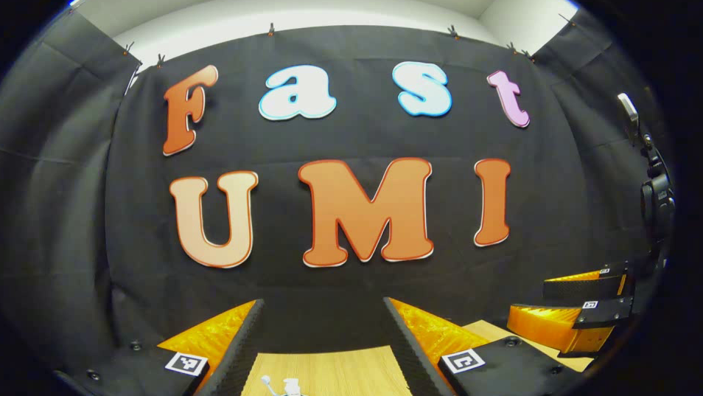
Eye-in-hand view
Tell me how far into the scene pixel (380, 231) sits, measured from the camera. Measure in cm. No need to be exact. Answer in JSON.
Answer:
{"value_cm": 48}
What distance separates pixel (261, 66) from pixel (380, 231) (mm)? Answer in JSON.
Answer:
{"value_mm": 574}
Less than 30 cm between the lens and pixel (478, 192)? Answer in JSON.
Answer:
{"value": false}
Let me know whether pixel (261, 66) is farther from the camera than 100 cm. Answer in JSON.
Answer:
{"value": false}
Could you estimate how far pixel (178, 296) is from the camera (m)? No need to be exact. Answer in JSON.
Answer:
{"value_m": 0.42}
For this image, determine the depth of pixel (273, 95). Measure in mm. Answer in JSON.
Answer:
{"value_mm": 503}
